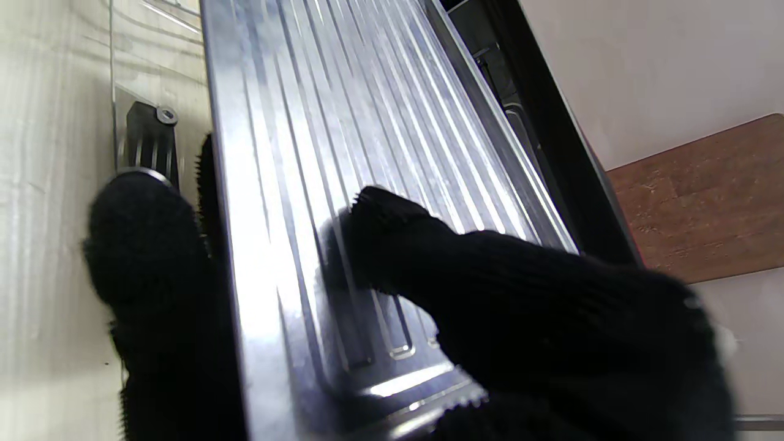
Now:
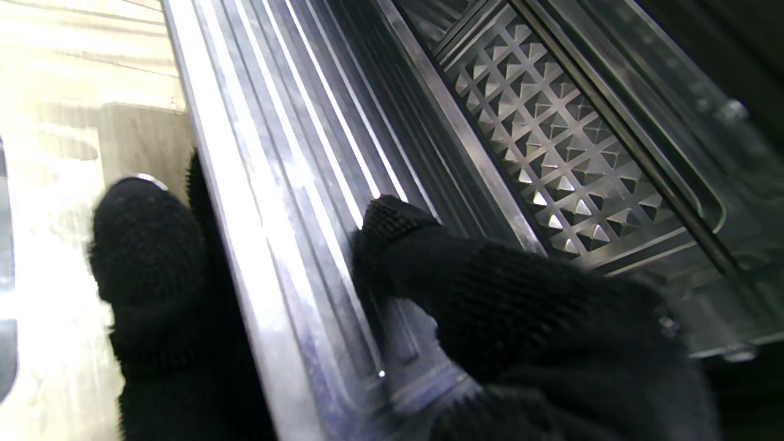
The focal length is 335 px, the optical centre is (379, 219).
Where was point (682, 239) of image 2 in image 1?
hidden
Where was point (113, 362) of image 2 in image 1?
hidden
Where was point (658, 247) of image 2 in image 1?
hidden
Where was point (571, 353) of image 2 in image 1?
on the gripper
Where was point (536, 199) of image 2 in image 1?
hidden
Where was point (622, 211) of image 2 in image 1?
hidden
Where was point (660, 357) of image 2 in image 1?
on the gripper
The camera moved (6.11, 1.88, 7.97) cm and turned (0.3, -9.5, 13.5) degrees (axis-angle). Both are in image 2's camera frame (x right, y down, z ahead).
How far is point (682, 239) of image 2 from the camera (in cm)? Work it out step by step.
Same point in image 1: hidden, so can't triangulate
Depth by eye ~ 19.7 cm
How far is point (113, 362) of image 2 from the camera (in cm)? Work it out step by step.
Same point in image 1: hidden, so can't triangulate
Depth by eye ~ 12.1 cm
